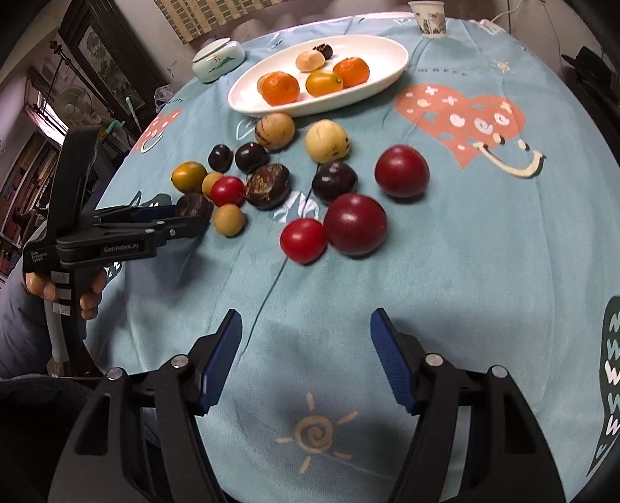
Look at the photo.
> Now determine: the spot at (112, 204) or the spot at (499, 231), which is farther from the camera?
spot at (112, 204)
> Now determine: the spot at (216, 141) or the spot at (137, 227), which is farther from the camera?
spot at (216, 141)
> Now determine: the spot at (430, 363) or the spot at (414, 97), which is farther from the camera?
spot at (414, 97)
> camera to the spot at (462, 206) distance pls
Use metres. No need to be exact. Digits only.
0.15
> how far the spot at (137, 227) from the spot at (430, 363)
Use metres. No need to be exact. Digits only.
0.19
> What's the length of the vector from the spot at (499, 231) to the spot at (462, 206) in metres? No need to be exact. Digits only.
0.03
